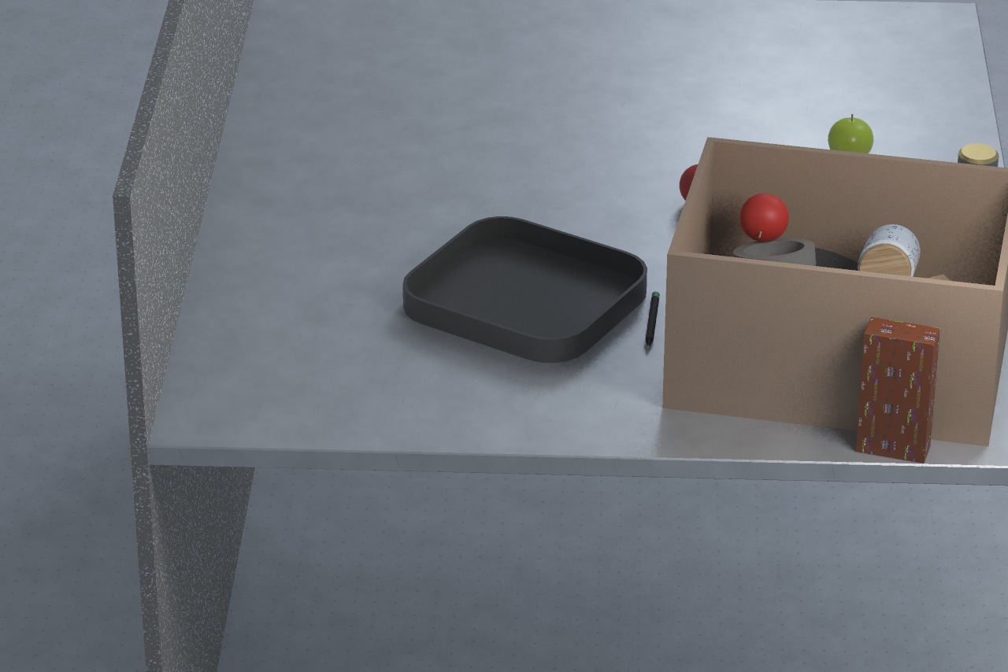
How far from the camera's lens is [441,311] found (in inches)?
166.84

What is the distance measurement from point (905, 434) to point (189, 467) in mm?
1000

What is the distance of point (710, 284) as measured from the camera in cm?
399.3

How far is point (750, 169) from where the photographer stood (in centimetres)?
423.3

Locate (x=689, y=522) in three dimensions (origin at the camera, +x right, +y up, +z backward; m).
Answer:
(0.284, -0.286, -5.096)

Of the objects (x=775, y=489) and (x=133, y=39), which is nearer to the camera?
(x=775, y=489)

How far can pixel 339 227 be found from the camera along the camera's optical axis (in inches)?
176.27

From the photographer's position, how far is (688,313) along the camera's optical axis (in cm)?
402.1

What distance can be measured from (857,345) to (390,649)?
1109mm

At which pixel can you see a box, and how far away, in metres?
(897, 389), 3.955 metres

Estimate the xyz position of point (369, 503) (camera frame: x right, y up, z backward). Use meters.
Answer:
(-0.207, -0.258, -5.140)

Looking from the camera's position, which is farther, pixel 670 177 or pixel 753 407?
pixel 670 177

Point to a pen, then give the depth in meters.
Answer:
(652, 318), 4.260 meters

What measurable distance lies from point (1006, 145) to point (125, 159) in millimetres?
2601

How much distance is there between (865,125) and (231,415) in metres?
1.059

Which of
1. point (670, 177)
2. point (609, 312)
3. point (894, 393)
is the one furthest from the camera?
point (670, 177)

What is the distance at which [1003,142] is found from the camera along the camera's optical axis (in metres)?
6.127

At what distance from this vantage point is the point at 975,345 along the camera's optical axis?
3.959 m

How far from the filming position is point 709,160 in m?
4.194
